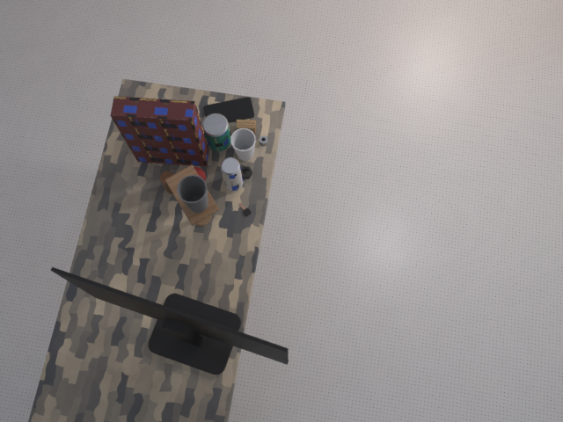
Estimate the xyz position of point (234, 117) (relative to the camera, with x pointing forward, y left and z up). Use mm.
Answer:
(1887, 143, 284)

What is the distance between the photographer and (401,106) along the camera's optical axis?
8.484 ft

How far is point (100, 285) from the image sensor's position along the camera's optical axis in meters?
1.316

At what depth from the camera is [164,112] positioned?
1568mm

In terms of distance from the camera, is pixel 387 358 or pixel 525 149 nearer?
pixel 387 358

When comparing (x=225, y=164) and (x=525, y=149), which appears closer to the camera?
(x=225, y=164)

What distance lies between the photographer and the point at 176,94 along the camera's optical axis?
192.3cm

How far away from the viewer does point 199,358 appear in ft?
5.453

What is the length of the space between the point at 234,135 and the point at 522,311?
1.300m

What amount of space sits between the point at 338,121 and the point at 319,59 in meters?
0.304

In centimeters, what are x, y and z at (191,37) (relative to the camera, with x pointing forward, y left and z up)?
(270.3, 39.2, 75.4)

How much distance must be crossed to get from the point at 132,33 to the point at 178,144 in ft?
4.010

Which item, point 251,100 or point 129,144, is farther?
point 251,100

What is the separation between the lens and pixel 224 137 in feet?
5.865

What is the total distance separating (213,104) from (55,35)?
3.955 feet

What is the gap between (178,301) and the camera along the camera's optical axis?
171.0 cm

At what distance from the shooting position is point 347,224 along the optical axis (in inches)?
95.61
